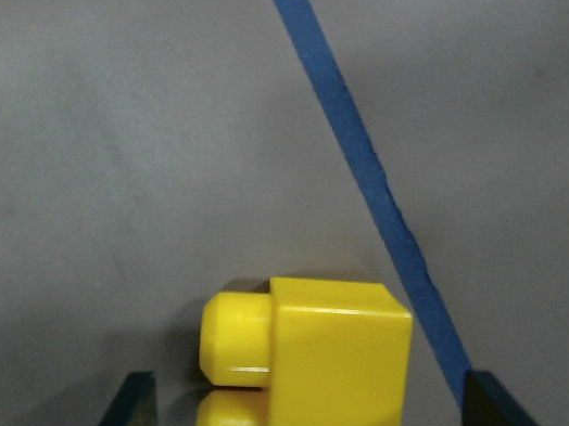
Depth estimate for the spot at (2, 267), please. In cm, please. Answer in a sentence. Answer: That's 15.6 cm.
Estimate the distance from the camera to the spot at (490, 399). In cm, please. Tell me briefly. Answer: 13.1 cm or so.
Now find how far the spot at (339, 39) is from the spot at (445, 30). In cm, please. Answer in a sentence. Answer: I get 3.4 cm.
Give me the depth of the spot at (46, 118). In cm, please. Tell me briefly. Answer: 15.1 cm or so.
